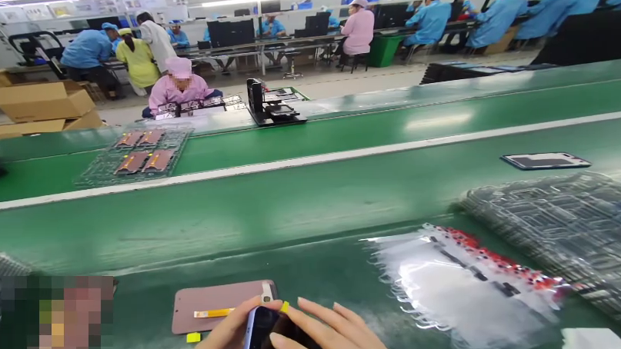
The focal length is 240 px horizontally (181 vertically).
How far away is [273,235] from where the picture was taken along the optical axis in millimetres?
490

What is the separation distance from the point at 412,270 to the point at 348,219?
149mm

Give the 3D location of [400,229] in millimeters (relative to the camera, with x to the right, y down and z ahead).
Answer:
(163, 143, 542)

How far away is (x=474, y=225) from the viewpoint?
1.937 feet

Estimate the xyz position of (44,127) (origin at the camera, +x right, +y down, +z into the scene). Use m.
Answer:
(-1.947, -0.466, 1.321)

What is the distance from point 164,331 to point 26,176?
0.867m

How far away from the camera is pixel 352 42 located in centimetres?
380.5

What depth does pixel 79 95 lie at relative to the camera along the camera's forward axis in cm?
146.2

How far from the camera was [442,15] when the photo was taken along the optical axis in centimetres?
396.0

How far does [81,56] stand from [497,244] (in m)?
4.457

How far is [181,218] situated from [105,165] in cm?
43.8

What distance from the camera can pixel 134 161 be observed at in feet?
2.207

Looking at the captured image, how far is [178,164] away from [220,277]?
492 millimetres

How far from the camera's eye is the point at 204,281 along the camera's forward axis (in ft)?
1.259

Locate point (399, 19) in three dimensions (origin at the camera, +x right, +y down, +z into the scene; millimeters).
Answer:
(1271, -3154, 4170)

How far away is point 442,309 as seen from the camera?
1.402ft

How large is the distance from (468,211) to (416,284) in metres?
0.255

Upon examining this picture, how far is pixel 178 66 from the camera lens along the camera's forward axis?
138.8 cm
